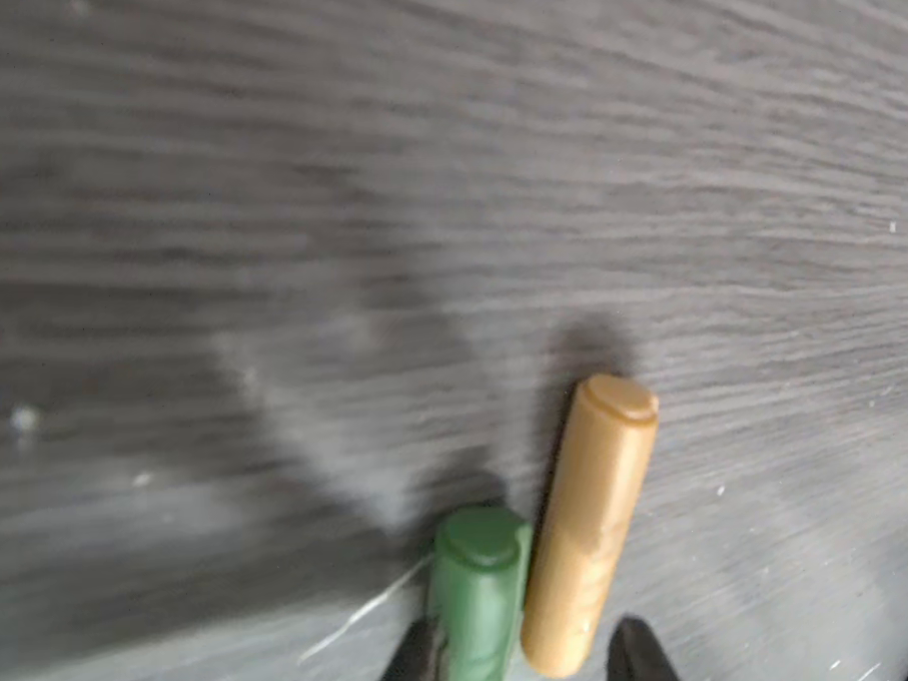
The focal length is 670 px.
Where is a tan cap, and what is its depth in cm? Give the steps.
Position in the image: (591, 526)
Opposite edges: (542, 515), (627, 538)
Size in the image = √((627 − 542)² + (538 − 515)²) = 88 px
Real size ≈ 1.3 cm
Distance = focal length × real size / size in the image = 670 × 1.3 / 88 = 9.9 cm
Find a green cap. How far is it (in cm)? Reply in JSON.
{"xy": [481, 620], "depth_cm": 9.8}
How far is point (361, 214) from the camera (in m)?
0.066
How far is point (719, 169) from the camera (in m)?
0.093
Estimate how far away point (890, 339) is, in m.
0.160
